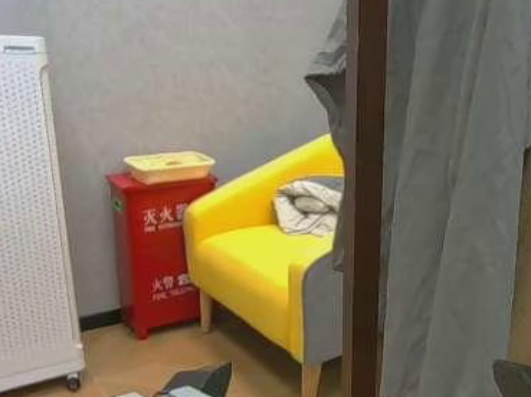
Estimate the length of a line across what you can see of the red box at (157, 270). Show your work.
Actual size ~ 52.8 cm
Opposite edges: (156, 327), (161, 185)
Size in pixels = sqrt((161 - 156)**2 + (327 - 185)**2) = 142 px
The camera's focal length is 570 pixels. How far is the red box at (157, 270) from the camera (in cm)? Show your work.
Distance = focal length * actual size / size in pixels = 570 * 52.8 / 142 = 211.9 cm
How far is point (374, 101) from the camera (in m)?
0.635
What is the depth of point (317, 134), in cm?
255.2
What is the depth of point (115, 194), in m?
1.978
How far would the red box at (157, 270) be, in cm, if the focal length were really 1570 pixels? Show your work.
Distance = focal length * actual size / size in pixels = 1570 * 52.8 / 142 = 583.8 cm
